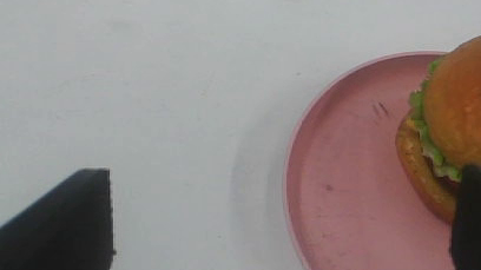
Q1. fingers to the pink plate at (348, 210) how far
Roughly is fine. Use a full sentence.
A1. Measured from the fingertips, the pink plate at (348, 210) is 0.26 m away.

